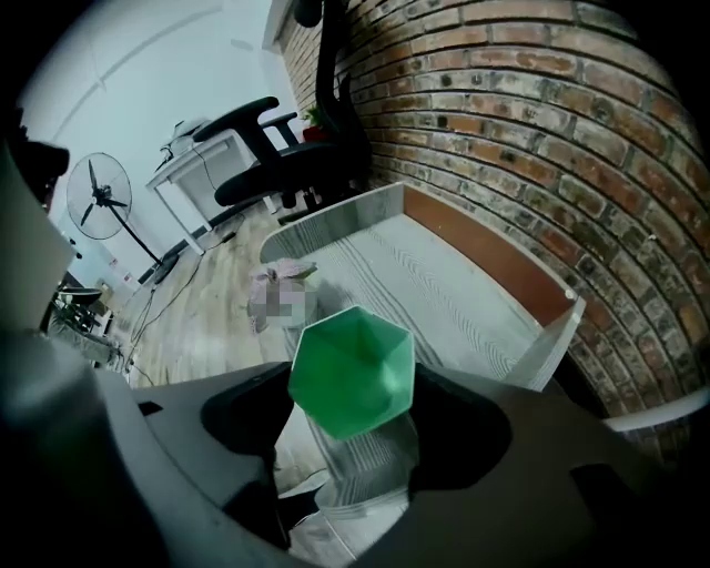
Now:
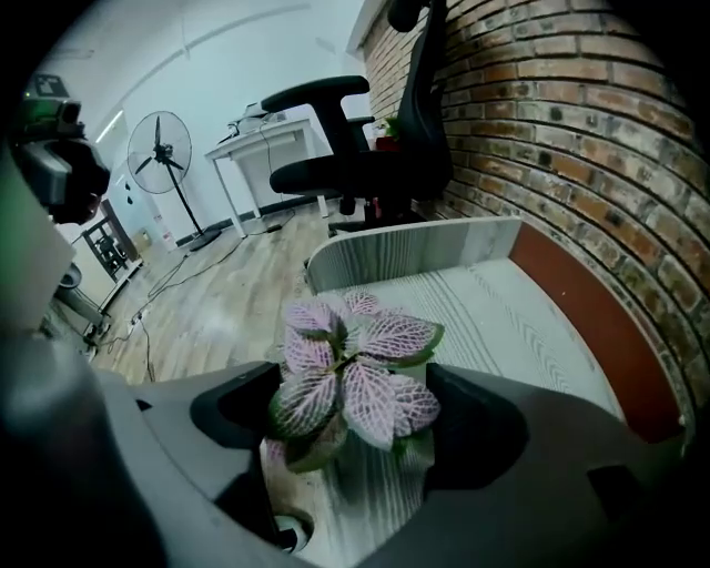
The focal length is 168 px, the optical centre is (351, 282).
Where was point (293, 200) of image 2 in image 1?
[239, 205]
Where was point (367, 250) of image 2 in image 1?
[292, 236]
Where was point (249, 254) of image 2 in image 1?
[212, 268]
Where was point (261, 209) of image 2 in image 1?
[210, 221]
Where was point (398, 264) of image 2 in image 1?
[316, 239]
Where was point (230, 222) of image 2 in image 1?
[185, 243]
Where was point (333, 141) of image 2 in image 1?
[258, 154]
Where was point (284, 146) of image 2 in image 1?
[219, 157]
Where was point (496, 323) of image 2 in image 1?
[383, 259]
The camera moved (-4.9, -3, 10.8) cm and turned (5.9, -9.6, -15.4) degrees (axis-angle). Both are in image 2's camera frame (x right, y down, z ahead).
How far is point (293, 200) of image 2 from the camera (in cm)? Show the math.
Match in image 1: (239, 205)
Lens distortion: too large to triangulate
Depth by eye ≈ 170.9 cm
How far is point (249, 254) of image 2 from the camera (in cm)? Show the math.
Match in image 1: (212, 268)
Lens distortion: too large to triangulate
Depth by eye ≈ 109.5 cm
